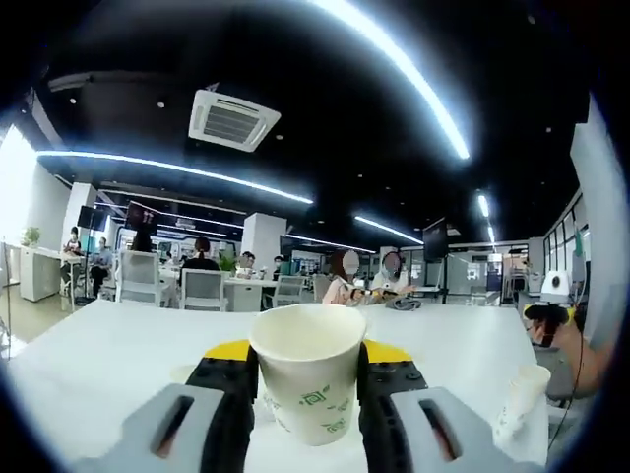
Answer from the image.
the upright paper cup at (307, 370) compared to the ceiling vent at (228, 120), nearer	upright paper cup
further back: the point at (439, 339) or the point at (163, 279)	point at (163, 279)
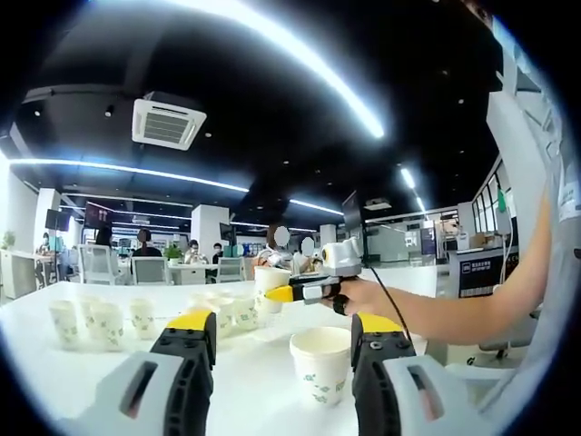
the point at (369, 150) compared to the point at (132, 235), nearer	point at (369, 150)
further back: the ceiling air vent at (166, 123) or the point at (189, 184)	point at (189, 184)
